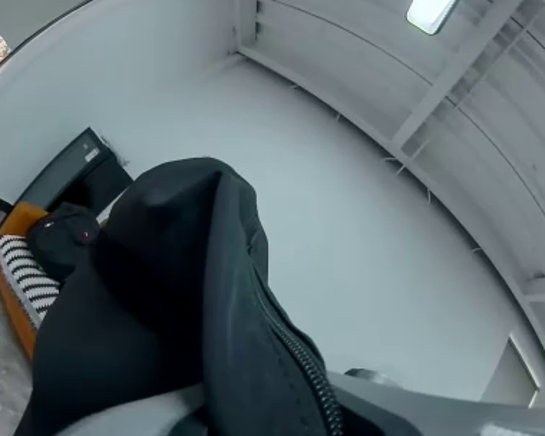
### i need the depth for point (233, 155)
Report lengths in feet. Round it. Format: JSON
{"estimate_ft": 6}

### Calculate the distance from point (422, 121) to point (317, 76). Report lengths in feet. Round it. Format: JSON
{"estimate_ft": 4}

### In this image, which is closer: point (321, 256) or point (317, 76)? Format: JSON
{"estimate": "point (321, 256)"}

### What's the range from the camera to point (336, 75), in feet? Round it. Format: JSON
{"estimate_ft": 7}

